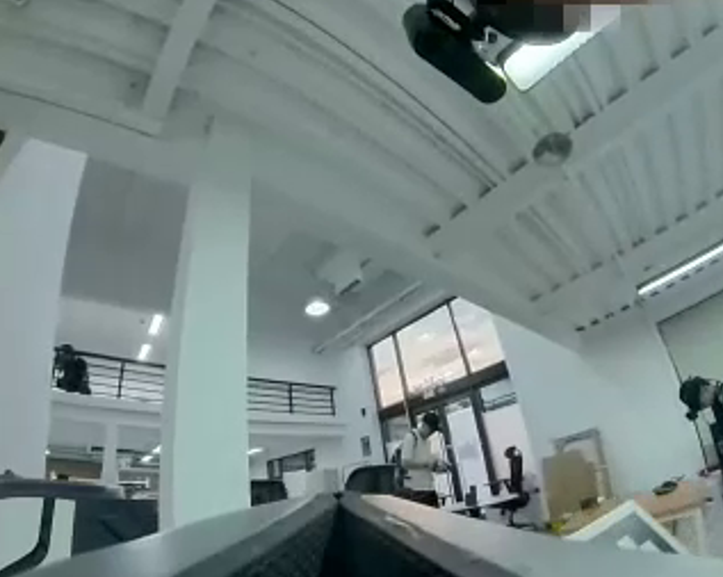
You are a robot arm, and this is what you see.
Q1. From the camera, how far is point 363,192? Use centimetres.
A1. Approx. 213.4 cm

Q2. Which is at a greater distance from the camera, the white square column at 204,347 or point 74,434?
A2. Point 74,434

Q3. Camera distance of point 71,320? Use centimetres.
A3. Approx. 525.9 cm

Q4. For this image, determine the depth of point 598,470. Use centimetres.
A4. Approx. 392.8 cm

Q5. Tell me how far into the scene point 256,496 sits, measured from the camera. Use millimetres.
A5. Approx. 1657 mm

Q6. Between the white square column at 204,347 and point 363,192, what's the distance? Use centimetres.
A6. Approx. 147.8 cm

